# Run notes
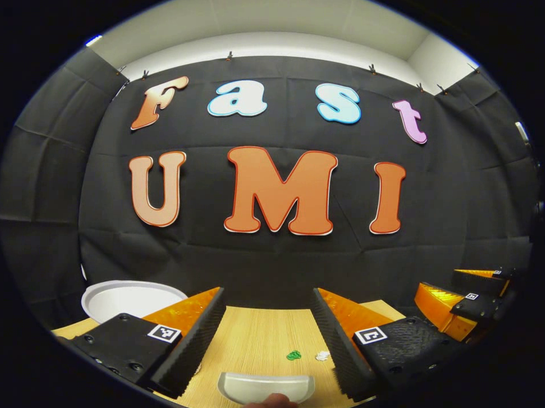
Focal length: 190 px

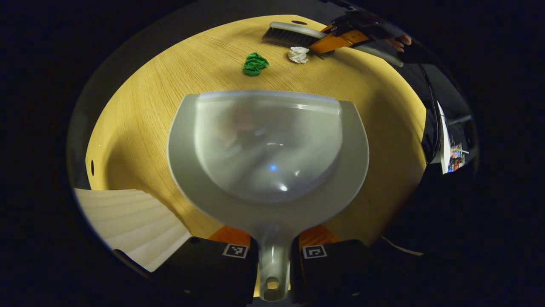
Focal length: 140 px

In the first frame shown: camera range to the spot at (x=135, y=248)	62.3cm
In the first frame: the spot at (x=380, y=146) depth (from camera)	59.3cm
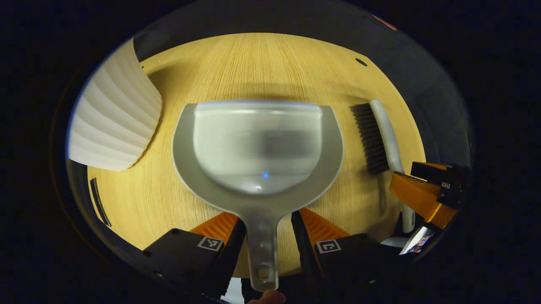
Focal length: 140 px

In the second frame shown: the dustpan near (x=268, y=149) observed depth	16.4cm
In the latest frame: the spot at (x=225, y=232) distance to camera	9.0cm
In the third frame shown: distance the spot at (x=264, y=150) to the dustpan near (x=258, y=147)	0.9cm
